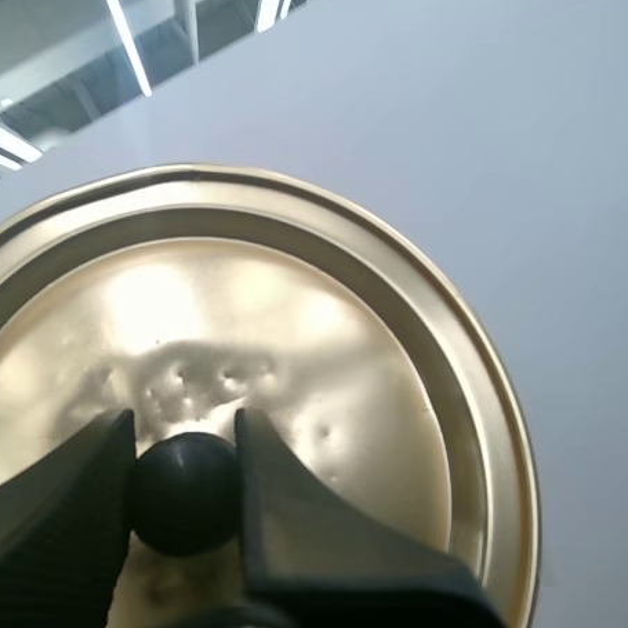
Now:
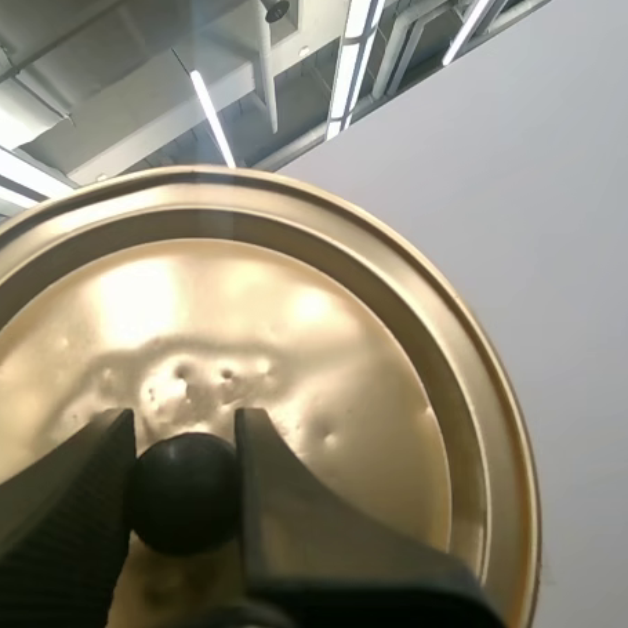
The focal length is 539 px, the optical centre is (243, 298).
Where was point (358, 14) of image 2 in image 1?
out of view
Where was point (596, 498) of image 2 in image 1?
hidden
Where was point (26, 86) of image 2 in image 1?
out of view
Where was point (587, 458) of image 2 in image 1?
hidden
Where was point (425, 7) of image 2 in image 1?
out of view
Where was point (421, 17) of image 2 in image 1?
out of view
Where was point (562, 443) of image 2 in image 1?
hidden
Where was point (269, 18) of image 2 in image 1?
out of view
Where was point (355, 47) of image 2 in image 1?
out of view
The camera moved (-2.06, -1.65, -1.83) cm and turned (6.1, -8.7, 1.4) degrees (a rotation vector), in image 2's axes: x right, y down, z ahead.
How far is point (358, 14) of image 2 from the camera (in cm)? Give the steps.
Match in image 1: out of view, so can't triangulate
Depth by eye ~ 230.1 cm
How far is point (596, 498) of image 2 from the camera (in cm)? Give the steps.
Match in image 1: hidden, so can't triangulate
Depth by eye ~ 36.4 cm
